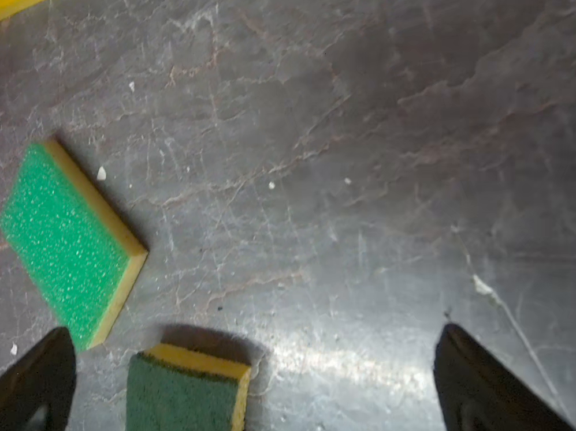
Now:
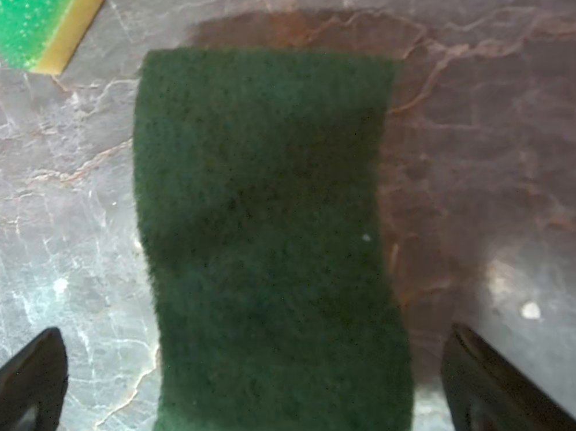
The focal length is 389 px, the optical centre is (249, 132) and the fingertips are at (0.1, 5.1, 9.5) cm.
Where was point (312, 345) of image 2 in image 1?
out of view
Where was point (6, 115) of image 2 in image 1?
[80, 358]
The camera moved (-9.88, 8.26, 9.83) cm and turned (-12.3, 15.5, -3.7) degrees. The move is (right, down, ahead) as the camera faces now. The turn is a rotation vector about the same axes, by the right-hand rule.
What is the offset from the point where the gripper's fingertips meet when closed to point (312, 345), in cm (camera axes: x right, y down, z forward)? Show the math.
In image 1: out of view, so can't triangulate
Depth by eye ≈ 9.9 cm
Right of the camera ≈ 1.6 cm
Down from the camera ≈ 5.1 cm
From the fingertips = (right, down, depth) − fingertips = (1.6, 5.1, 9.9) − (0.1, 5.1, 9.5) = (1.5, 0.0, 0.4) cm
If I closed now, would that point be between the fingertips? yes
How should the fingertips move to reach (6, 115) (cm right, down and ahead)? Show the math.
In image 1: (80, 358)
Lens distortion: small, but non-square pixels can throw off triangulation
Depth by eye ≈ 14.4 cm
Right of the camera = (x − centre x) × depth / focal length = (6 − 249) × 14.4 / 389 = -9.0 cm
Down from the camera = (y − centre y) × depth / focal length = (115 − 132) × 14.4 / 389 = -0.6 cm
From the fingertips = (right, down, depth) − fingertips = (-9.0, -0.6, 14.4) − (0.1, 5.1, 9.5) = (-9.1, -5.7, 4.9) cm
If I closed now, would that point be between the fingertips? no
